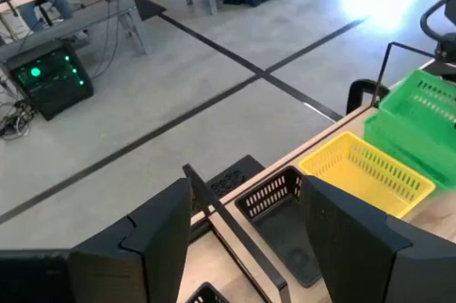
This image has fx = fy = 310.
### With the gripper held still, toward which side of the image should the green basket near 417,135 be moved to come in line with it? Answer in JSON.
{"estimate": "left"}

### quick one: does the green basket near 417,135 move right or left to get to the black basket near 268,203? Answer in JSON.
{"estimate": "left"}

### In the direction the gripper is pointing, would moving 630 mm leave the fingertips short of the green basket near 417,135? Answer in JSON.
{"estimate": false}

### Based on this camera view, which vertical direction (up or down) moves the gripper toward the black basket near 268,203? Answer in JSON.
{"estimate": "down"}

